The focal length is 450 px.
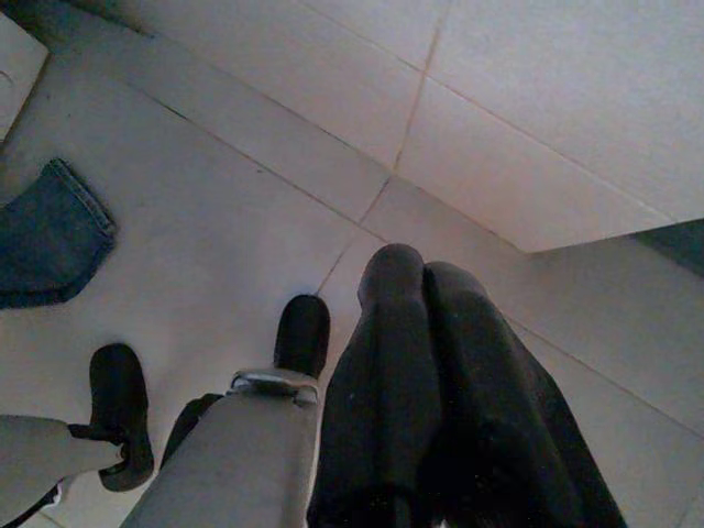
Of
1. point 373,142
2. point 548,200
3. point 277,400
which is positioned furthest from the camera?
point 373,142

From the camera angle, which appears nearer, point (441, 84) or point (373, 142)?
point (441, 84)

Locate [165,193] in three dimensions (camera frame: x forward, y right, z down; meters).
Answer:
(0.641, -0.269, -0.098)

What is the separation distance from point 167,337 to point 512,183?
493mm

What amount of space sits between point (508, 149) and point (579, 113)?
91mm

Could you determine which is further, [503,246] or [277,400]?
[503,246]

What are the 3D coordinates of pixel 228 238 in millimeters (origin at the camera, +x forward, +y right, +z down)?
(638, -177, -33)

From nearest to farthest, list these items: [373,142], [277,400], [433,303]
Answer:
[433,303]
[277,400]
[373,142]

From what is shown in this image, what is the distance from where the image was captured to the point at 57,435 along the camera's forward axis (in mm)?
429

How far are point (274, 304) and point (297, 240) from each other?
3.81 inches

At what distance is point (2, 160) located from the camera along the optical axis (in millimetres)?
639

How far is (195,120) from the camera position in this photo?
25.52 inches

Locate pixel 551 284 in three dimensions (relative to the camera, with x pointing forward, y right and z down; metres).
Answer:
(0.640, 0.289, 0.034)

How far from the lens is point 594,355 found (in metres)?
0.636

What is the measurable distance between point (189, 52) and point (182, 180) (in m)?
0.187

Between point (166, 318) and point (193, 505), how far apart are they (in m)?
0.512

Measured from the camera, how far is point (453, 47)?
0.980ft

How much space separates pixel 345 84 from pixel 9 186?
52.7cm

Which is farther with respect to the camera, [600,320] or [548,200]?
[600,320]

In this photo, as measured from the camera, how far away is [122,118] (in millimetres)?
647

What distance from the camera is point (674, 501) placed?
2.046 ft

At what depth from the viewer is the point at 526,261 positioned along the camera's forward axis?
642mm

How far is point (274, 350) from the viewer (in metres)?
0.626
